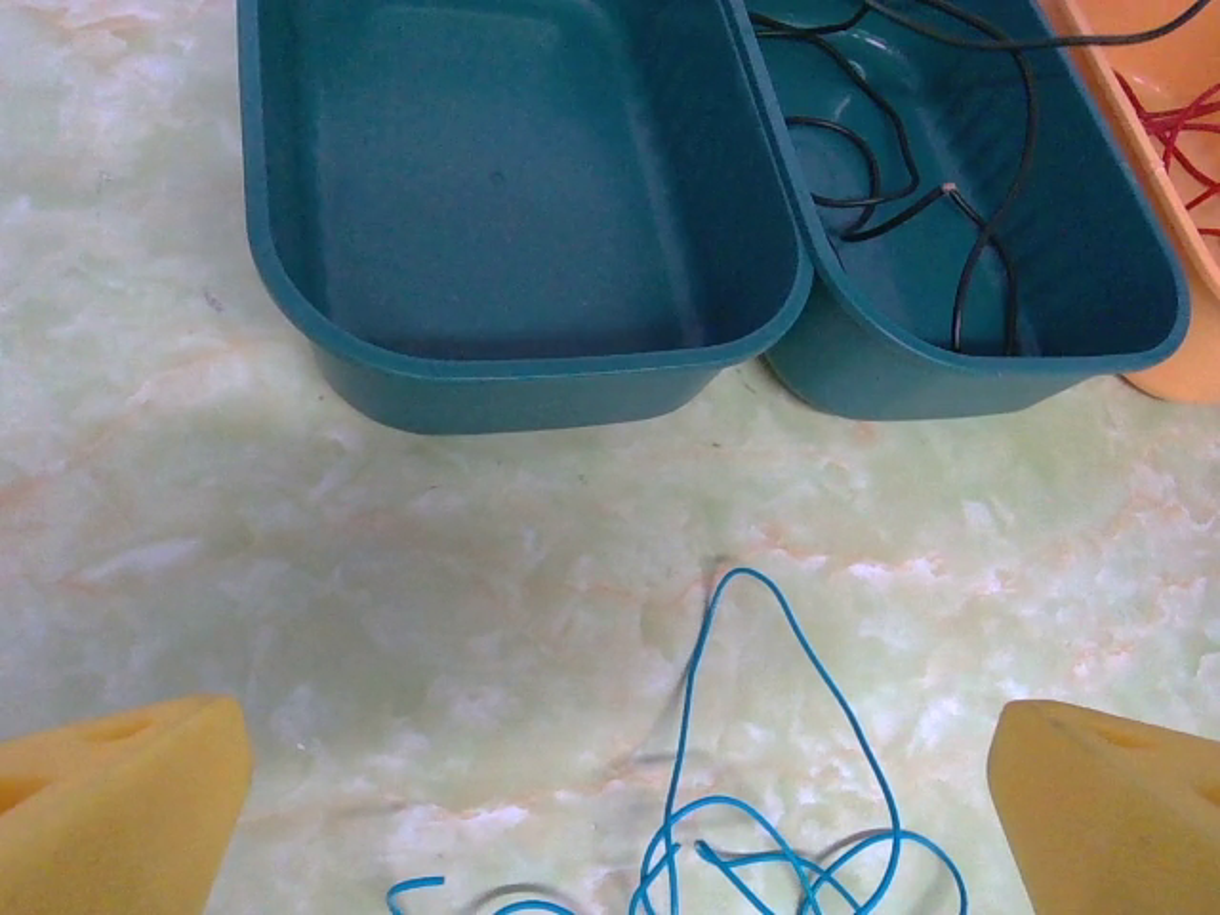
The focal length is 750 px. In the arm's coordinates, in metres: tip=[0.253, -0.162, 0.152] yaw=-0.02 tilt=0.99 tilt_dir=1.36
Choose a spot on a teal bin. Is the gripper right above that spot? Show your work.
Teal bin: at (527, 218)
Going straight down, the gripper lands at: (487, 763)
Error right in the image ≈ -0.003 m
Error up in the image ≈ 0.195 m
Image right, in the arm's axes = (cos(yaw), sin(yaw)) = (cos(-0.02), sin(-0.02)) = (1.000, -0.020)
Image up, in the arm's axes = (-sin(yaw), cos(yaw)) = (0.020, 1.000)
Move = error right × image right + error up × image up = -0.003 × (1.000, -0.020) + 0.195 × (0.020, 1.000) = (0.001, 0.195) m
Target = tip + move = (0.253, -0.162) + (0.001, 0.195) = (0.254, 0.033) m
Length of the move = √(0.001² + 0.195²) = 0.195 m
Lined up (within 0.02 m)? 0.195 ≥ 0.02, so no
